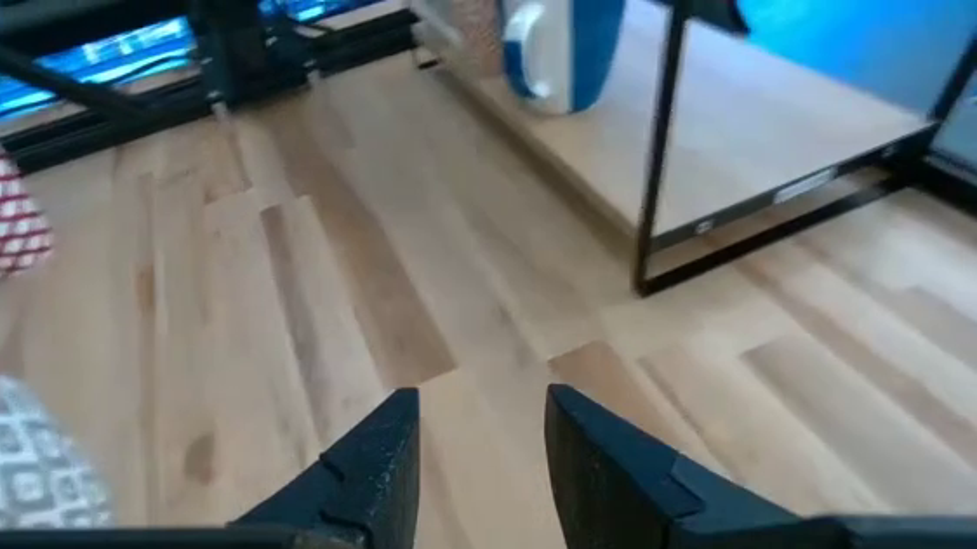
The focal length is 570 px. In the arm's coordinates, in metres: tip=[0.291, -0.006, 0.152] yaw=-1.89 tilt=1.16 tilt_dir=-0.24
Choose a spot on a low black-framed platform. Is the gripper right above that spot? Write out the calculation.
Low black-framed platform: pixel (769, 157)
Going straight down, the gripper lands: below the picture
Offset right in the picture ≈ 0.172 m
Offset up in the picture ≈ 0.239 m
Picture right, in the arm's axes = (cos(yaw), sin(yaw)) = (cos(-1.89), sin(-1.89)) = (-0.314, -0.949)
Picture up, in the arm's axes = (-sin(yaw), cos(yaw)) = (0.949, -0.314)
Move = offset right * picture right + offset up * picture up = 0.172 * (-0.314, -0.949) + 0.239 * (0.949, -0.314) = (0.173, -0.238) m
Goal = tip + move = (0.291, -0.006) + (0.173, -0.238) = (0.464, -0.244) m
Length of the move = sqrt(0.173^2 + (-0.238)^2) = 0.294 m
Lined up (within 0.02 m)? 0.294 >= 0.02, so no
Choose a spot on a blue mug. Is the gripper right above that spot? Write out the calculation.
Blue mug: pixel (564, 49)
Going straight down, the gripper lands: below the picture
Offset right in the picture ≈ 0.064 m
Offset up in the picture ≈ 0.310 m
Picture right, in the arm's axes = (cos(yaw), sin(yaw)) = (cos(-1.89), sin(-1.89)) = (-0.314, -0.949)
Picture up, in the arm's axes = (-sin(yaw), cos(yaw)) = (0.949, -0.314)
Move = offset right * picture right + offset up * picture up = 0.064 * (-0.314, -0.949) + 0.310 * (0.949, -0.314) = (0.274, -0.158) m
Goal = tip + move = (0.291, -0.006) + (0.274, -0.158) = (0.565, -0.164) m
Length of the move = sqrt(0.274^2 + (-0.158)^2) = 0.316 m
Lined up (within 0.02 m)? 0.316 >= 0.02, so no
